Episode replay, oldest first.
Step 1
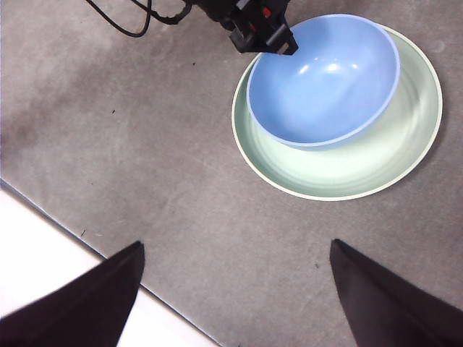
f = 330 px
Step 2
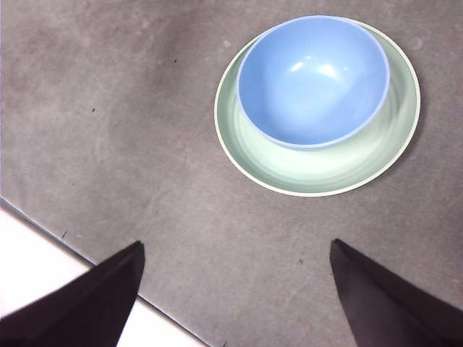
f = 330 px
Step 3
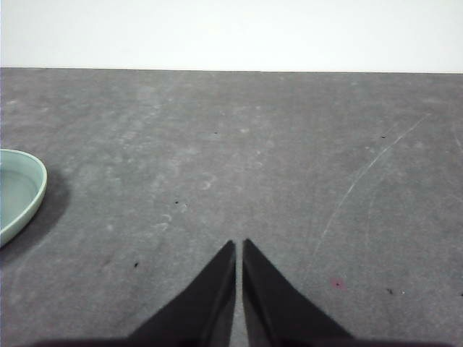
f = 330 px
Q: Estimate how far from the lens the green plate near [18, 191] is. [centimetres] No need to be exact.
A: 35
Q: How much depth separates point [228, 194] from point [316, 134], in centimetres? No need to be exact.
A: 11
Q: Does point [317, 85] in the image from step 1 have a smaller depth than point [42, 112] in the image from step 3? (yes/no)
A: yes
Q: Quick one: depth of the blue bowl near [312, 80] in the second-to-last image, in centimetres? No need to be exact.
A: 36
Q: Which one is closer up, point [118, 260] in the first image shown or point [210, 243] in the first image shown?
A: point [118, 260] in the first image shown
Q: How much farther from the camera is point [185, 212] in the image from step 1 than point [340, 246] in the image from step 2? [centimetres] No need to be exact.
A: 24
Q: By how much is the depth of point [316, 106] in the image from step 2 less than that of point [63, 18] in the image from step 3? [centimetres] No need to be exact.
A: 31
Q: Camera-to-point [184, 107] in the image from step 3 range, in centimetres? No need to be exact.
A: 54
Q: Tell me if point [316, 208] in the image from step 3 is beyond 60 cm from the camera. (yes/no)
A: no
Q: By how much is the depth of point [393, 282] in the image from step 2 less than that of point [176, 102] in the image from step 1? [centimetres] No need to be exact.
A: 32
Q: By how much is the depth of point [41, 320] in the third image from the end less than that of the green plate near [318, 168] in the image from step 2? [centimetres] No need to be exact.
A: 26
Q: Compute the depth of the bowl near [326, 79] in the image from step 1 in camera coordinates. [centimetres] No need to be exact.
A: 36
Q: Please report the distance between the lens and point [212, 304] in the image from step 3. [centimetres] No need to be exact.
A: 8
